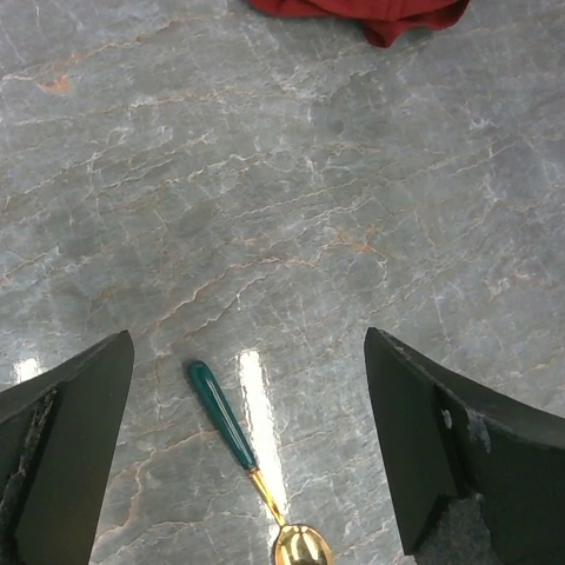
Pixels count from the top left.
lateral delta fingertips to the cloth at <385, 18>
Right: 10.8 cm
lateral delta fingertips to the spoon at <299, 544>
Right: 3.6 cm
How much does the wrist need to advance for the fingertips to be even with the cloth at <385, 18>?
31.4 cm
